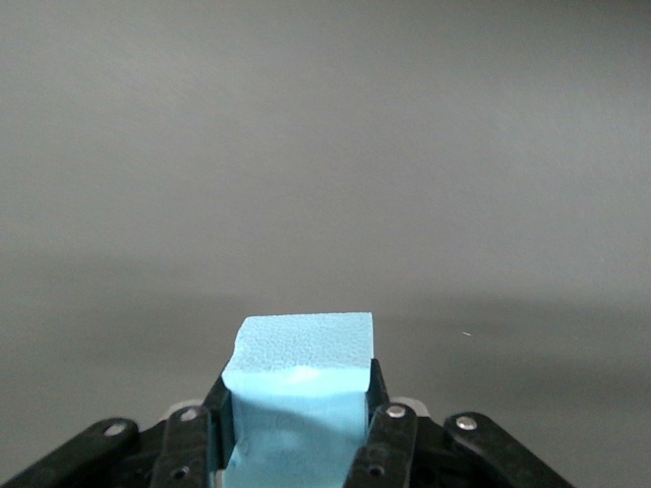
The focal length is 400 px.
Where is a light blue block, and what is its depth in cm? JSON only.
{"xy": [297, 373], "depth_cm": 12.6}
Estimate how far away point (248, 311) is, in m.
0.388
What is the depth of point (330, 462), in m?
0.131
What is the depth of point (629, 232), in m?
0.367
